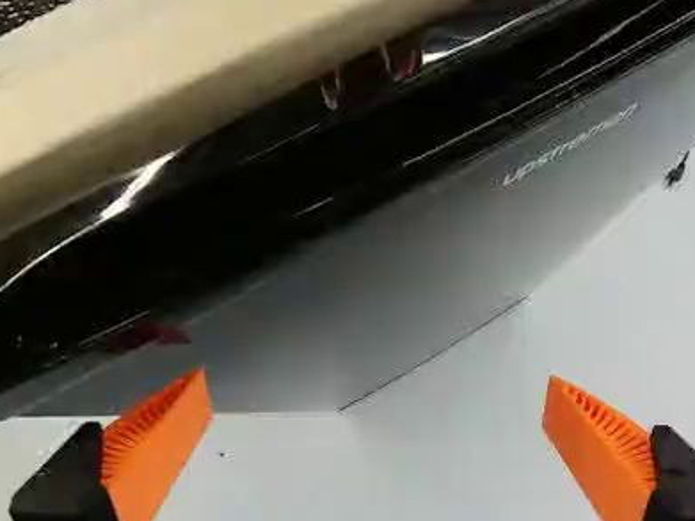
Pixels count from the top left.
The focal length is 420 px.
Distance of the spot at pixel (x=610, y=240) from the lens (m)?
0.928 m
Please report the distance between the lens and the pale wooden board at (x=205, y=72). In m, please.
0.134 m
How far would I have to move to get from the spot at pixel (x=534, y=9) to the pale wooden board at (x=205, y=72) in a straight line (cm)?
10.7 cm
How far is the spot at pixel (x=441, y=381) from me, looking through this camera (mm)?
861 mm
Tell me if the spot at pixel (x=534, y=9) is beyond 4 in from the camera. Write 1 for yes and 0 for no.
1
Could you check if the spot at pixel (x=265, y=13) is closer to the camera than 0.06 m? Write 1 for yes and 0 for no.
0
